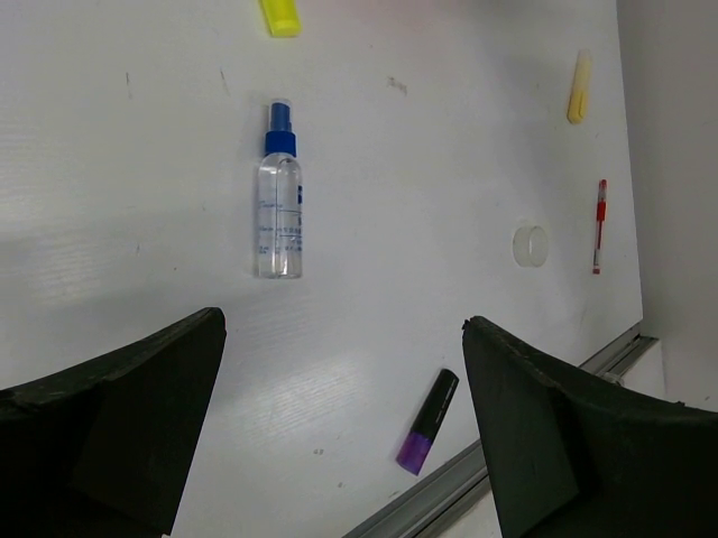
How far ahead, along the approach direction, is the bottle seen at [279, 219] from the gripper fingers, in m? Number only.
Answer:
0.145
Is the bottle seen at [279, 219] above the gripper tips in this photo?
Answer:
yes
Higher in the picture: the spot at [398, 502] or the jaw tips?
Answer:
the jaw tips
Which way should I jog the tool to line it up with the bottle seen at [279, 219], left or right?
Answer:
left
